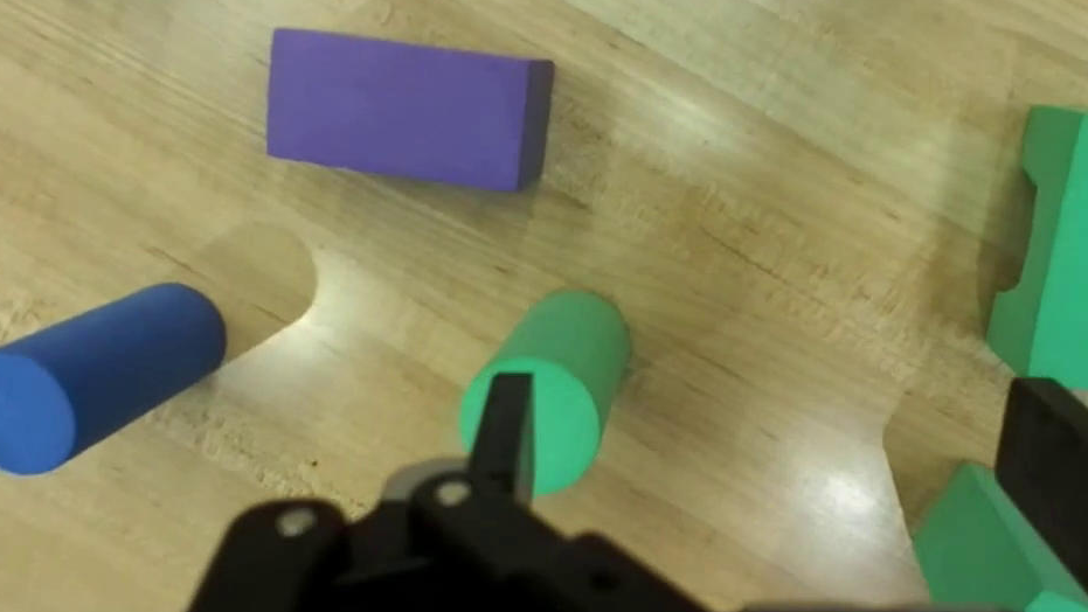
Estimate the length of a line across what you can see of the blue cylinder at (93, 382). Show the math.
Actual size ≈ 3.8 cm
Opposite edges: (67, 319), (114, 432)
Size in pixels = √((114 − 67)² + (432 − 319)²) = 122 px
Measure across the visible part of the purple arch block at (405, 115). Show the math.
Actual size ≈ 3.7 cm
Opposite edges: (398, 176), (415, 44)
Size in pixels = √((415 − 398)² + (176 − 44)²) = 133 px
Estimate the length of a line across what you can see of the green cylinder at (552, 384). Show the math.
Actual size ≈ 3.6 cm
Opposite edges: (499, 349), (605, 420)
Size in pixels = √((605 − 499)² + (420 − 349)²) = 128 px
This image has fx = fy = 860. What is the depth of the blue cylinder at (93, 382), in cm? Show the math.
Distance from the camera = focal length × actual size / size in pixels = 860 × 3.8 / 122 = 26.8 cm
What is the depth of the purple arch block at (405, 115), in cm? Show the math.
Distance from the camera = focal length × actual size / size in pixels = 860 × 3.7 / 133 = 23.9 cm
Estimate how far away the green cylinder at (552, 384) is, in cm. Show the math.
Distance from the camera = focal length × actual size / size in pixels = 860 × 3.6 / 128 = 24.2 cm
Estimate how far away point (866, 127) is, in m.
0.26
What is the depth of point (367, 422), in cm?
31.7
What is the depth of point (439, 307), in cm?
30.0
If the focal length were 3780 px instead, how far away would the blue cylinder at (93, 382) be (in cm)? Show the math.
Distance from the camera = focal length × actual size / size in pixels = 3780 × 3.8 / 122 = 117.7 cm
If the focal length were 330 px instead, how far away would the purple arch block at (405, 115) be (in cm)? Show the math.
Distance from the camera = focal length × actual size / size in pixels = 330 × 3.7 / 133 = 9.2 cm
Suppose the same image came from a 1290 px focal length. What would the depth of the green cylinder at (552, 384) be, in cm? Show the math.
Distance from the camera = focal length × actual size / size in pixels = 1290 × 3.6 / 128 = 36.3 cm
